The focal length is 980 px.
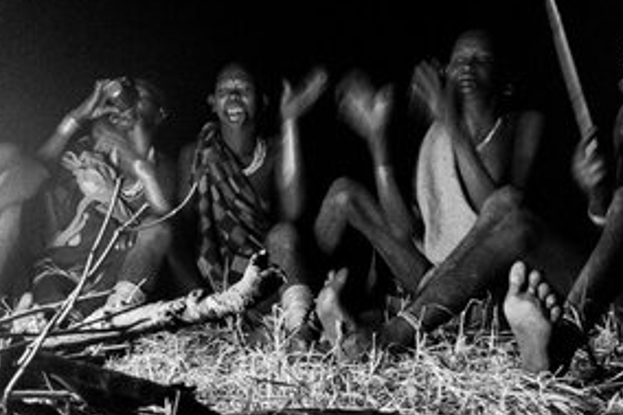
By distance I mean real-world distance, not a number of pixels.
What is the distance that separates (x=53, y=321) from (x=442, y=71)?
4728 millimetres

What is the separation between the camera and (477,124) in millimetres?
5623

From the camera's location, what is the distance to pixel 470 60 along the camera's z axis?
560 centimetres

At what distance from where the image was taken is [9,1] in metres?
9.16

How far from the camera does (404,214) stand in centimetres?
568

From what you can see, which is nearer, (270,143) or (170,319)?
(170,319)

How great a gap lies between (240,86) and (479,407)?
3728mm

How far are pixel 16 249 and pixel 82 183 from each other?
58 cm

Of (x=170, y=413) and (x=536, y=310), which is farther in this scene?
(x=536, y=310)

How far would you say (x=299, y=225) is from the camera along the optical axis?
227 inches

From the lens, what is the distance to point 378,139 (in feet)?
19.7

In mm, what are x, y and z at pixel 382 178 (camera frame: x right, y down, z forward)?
(408, -167, 5787)

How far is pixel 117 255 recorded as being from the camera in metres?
5.93

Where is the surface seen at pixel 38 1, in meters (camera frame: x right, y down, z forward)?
(-2.66, -2.01, 9.26)

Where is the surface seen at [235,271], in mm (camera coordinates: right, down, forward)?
(-442, 369, 5659)

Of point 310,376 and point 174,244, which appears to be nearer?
point 310,376

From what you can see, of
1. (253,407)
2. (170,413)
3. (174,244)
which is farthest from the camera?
(174,244)

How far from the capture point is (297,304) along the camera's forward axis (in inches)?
179

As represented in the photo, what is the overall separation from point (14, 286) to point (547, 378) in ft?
11.9

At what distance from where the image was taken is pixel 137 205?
5977 millimetres

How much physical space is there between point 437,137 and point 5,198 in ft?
8.69

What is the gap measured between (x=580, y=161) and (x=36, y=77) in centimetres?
598

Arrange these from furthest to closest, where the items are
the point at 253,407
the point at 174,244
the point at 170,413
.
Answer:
the point at 174,244, the point at 253,407, the point at 170,413
